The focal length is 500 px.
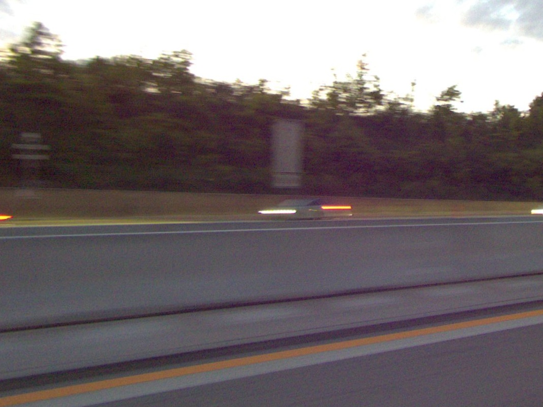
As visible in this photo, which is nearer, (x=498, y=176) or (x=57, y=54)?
(x=57, y=54)

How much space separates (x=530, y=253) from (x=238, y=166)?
32.3 meters

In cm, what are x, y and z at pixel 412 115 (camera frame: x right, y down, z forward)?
(1411, -848, 4841)

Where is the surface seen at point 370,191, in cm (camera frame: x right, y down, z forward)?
(815, -95, 4018)

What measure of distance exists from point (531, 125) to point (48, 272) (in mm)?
64130

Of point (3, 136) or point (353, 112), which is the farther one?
point (353, 112)

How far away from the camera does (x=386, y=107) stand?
2198 inches

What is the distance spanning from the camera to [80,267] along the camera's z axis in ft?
17.9

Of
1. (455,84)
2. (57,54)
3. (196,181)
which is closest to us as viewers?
(196,181)

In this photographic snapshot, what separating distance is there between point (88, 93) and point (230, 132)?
1112cm

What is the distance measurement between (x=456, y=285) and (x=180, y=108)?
38.6 m

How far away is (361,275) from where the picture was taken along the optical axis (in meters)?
6.45

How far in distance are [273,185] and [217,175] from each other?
4.04 metres

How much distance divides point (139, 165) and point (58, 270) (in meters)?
31.6

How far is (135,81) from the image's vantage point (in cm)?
3686

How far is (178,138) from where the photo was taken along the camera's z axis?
40623 millimetres

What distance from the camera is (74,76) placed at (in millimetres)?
40378

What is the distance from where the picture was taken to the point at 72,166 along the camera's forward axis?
113 feet

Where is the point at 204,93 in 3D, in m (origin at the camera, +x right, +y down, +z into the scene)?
(-5.12, -8.33, 40.39)

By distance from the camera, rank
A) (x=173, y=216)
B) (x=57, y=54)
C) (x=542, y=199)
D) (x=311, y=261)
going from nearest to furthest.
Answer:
1. (x=311, y=261)
2. (x=173, y=216)
3. (x=57, y=54)
4. (x=542, y=199)

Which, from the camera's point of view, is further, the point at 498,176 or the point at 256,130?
the point at 498,176

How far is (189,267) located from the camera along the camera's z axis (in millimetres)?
5805

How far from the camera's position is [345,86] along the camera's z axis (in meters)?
47.7
